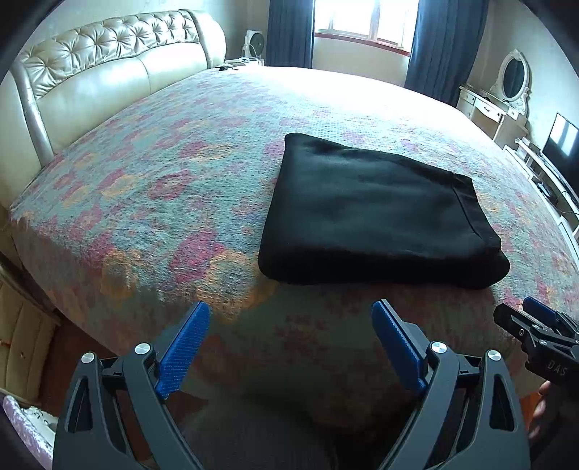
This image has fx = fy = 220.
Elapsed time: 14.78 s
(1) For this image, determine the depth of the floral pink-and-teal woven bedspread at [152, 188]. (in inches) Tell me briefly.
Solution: 11.4 inches.
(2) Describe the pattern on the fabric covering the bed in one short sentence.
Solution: It has a mottled, floral-looking pattern in pink, teal and orange tones.
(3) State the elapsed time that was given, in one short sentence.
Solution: The elapsed time is 14.78 s.
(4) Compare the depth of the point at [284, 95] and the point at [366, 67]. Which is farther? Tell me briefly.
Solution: Looks like the point at [366, 67].
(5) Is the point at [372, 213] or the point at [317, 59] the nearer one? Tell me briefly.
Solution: The point at [372, 213] is closer to the camera.
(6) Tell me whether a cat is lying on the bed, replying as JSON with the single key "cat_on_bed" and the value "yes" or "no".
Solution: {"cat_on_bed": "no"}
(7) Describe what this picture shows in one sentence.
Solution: A bedroom seen from a gripper camera, with a black cloth-like item lying on a large patterned bed and black gripper fingers with blue pads in the foreground.
